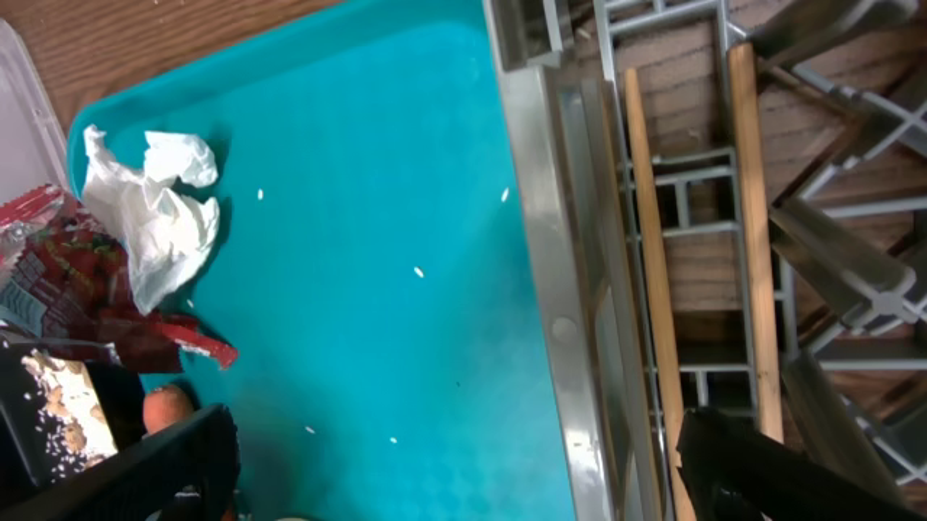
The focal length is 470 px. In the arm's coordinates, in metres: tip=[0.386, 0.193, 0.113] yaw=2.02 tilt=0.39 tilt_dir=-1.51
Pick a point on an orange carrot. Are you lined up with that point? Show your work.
Orange carrot: at (164, 408)
Where the gripper would land: (560, 269)
Error right in the image ≈ -0.242 m
Error up in the image ≈ -0.118 m
Image right, in the arm's axes = (cos(yaw), sin(yaw)) = (cos(2.02), sin(2.02)) = (-0.434, 0.901)
Image up, in the arm's axes = (-sin(yaw), cos(yaw)) = (-0.901, -0.434)
Move = error right × image right + error up × image up = -0.242 × (-0.434, 0.901) + (-0.118) × (-0.901, -0.434) = (0.211, -0.167) m
New position = tip + move = (0.386, 0.193) + (0.211, -0.167) = (0.597, 0.026) m
Distance to move = √(0.211² + (-0.167)²) = 0.269 m
Lined up (within 0.02 m)? 0.269 ≥ 0.02, so no
